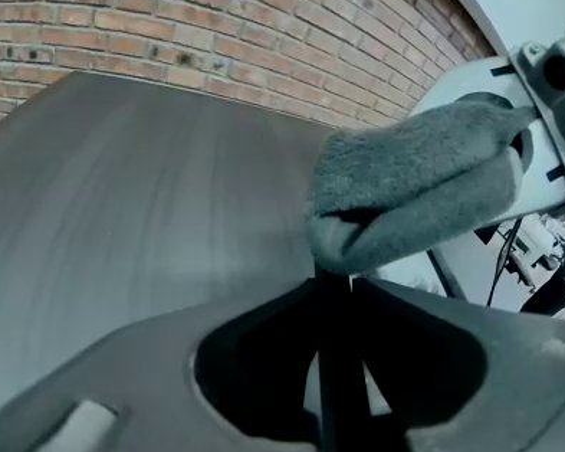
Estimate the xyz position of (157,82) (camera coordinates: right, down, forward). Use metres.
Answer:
(-0.392, -0.388, 0.538)

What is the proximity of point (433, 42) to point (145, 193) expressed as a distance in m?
1.025

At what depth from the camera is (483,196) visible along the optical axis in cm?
6.4

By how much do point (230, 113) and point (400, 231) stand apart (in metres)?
0.599

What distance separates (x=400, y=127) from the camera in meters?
0.075

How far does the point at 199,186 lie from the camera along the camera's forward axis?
0.348 meters

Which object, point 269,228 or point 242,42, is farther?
point 242,42

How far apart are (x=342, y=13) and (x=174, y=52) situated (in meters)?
0.513

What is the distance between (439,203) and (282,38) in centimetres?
68.2

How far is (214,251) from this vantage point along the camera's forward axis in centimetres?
28.4

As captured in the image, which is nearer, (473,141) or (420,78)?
(473,141)

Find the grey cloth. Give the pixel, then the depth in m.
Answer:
(416, 187), 0.076 m

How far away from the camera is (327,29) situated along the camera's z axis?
481 millimetres

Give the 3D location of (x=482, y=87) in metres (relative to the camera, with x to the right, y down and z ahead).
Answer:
(0.105, -0.072, 0.068)

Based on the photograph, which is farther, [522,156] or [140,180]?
[140,180]

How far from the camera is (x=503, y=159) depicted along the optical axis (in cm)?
5.9

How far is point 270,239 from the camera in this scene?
323mm

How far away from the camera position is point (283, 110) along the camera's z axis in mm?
676
